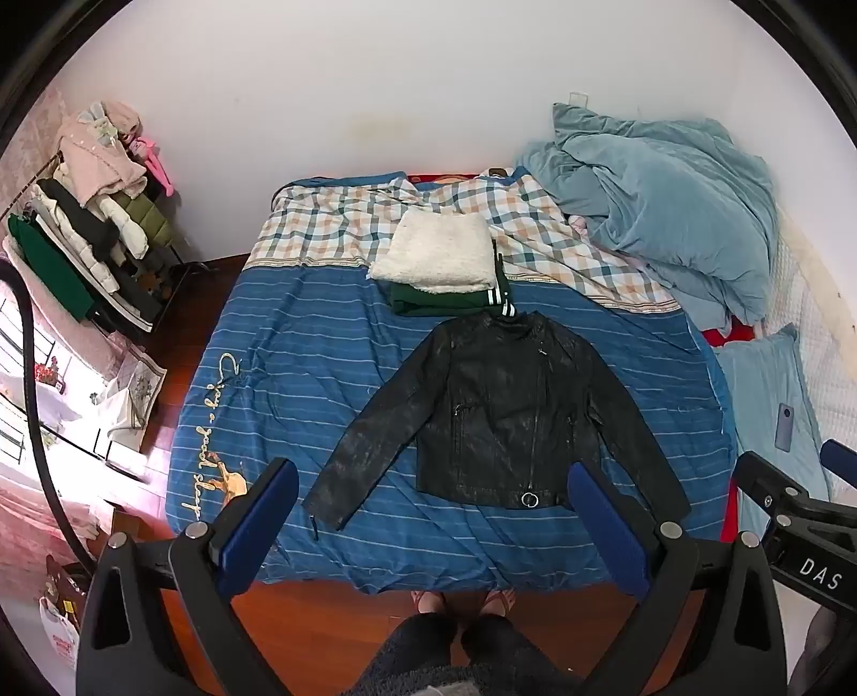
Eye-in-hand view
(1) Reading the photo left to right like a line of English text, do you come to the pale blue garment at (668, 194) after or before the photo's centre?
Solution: after
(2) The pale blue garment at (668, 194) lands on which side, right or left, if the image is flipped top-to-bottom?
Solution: right
